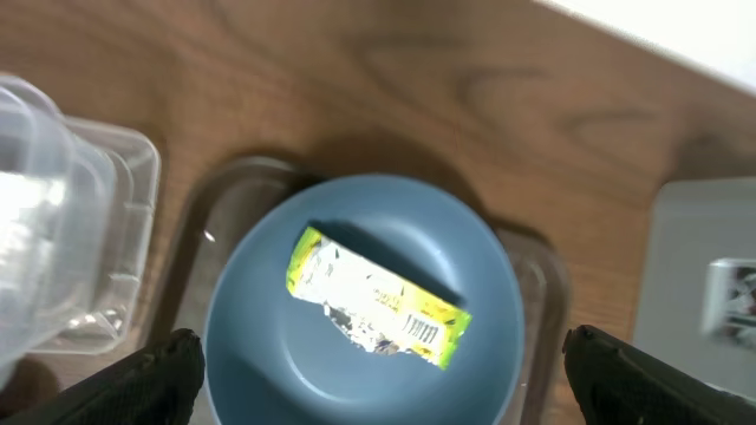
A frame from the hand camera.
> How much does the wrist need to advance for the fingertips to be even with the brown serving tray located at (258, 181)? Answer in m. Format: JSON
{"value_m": 0.180}
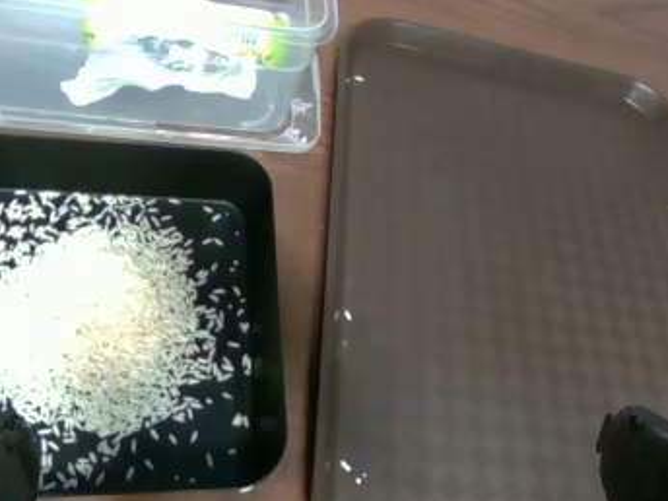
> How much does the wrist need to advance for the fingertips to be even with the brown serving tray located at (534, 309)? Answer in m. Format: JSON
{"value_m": 0.273}
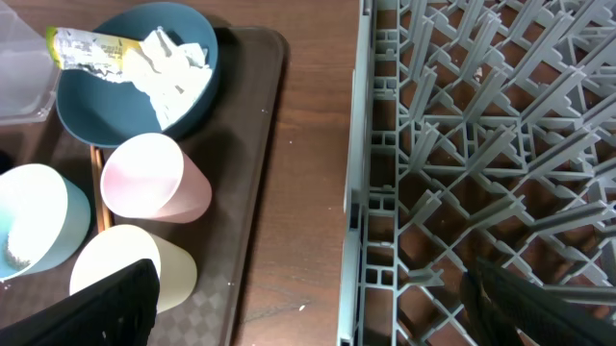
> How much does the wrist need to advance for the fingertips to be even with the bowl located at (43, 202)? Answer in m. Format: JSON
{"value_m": 0.234}
